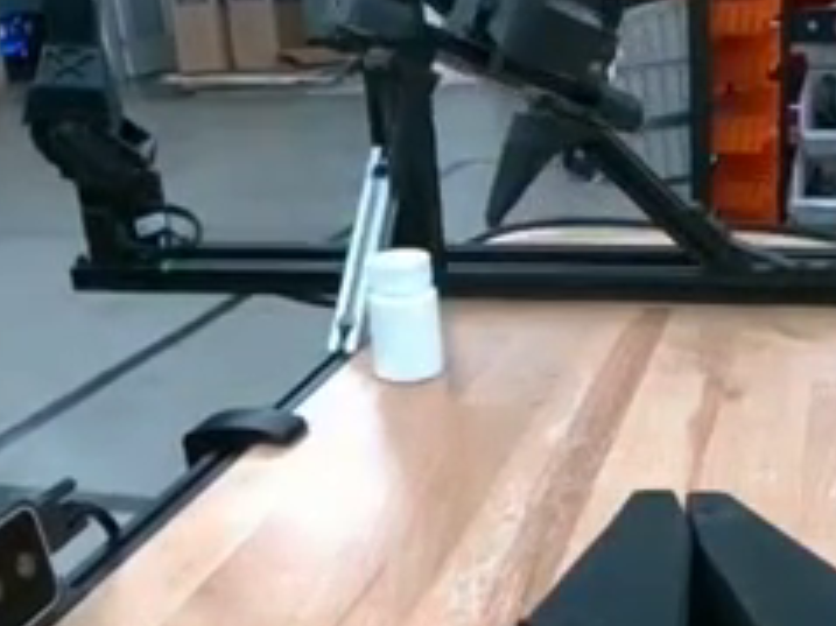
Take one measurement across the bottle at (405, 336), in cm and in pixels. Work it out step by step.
True size ≈ 7.7 cm
Edge pixels: (393, 249), (412, 384)
Size in the image = √((412 − 393)² + (384 − 249)²) = 136 px
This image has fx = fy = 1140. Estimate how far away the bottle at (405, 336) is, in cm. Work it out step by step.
Depth = focal length × true size / size in the image = 1140 × 7.7 / 136 = 64.5 cm
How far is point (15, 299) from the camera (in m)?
3.494
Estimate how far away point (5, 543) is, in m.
0.405
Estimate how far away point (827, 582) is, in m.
0.084
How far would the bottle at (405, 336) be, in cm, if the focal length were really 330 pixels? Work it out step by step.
Depth = focal length × true size / size in the image = 330 × 7.7 / 136 = 18.7 cm
